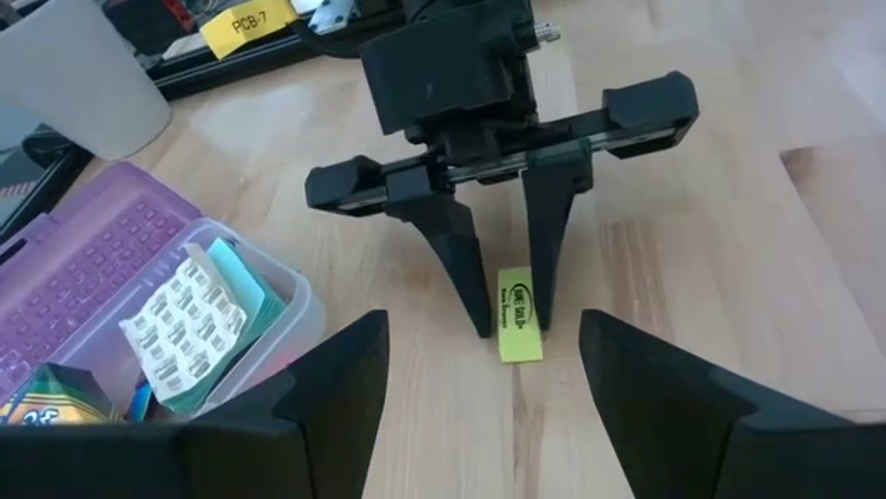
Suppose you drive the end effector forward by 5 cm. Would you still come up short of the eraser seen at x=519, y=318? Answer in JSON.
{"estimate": true}
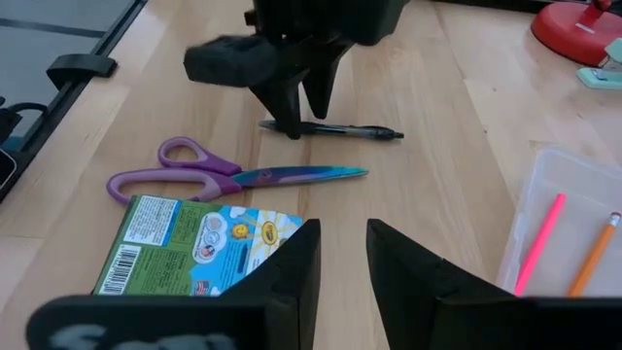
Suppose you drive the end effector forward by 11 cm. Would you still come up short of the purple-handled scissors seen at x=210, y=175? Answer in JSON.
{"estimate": true}
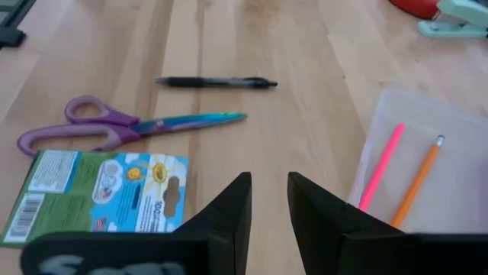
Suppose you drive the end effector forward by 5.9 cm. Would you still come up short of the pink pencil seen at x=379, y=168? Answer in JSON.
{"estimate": true}
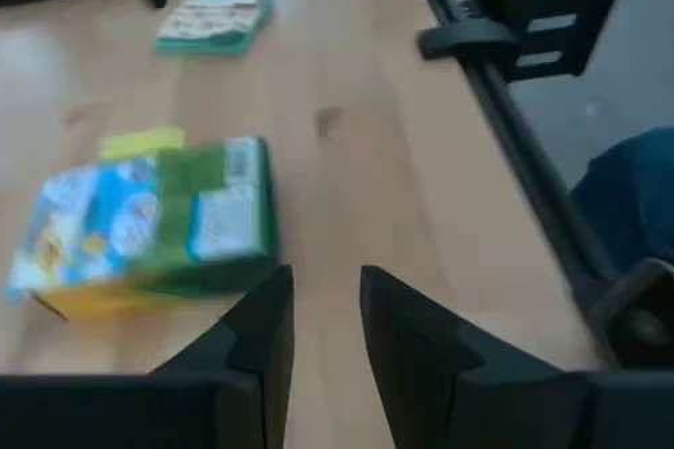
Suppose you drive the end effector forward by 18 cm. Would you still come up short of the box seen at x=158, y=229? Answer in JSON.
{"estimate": false}
